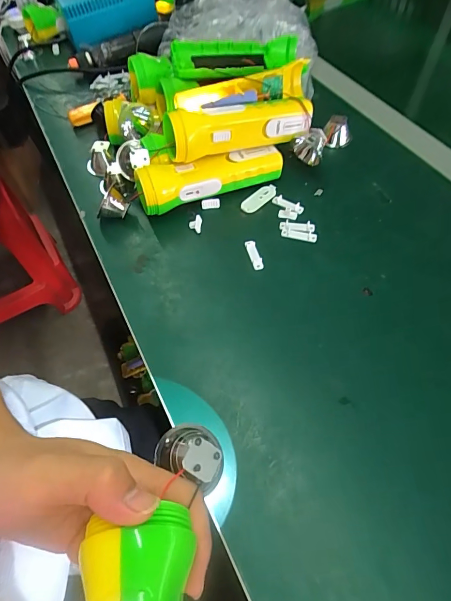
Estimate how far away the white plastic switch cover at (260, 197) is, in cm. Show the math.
Edge pixels: (242, 211), (275, 186)
Real span ≈ 4.7 cm
Span in pixels = √((275 - 242)² + (211 - 186)²) = 41 px
Focal length ≈ 380 px
Distance = focal length × real span / span in pixels = 380 × 4.7 / 41 = 43.6 cm
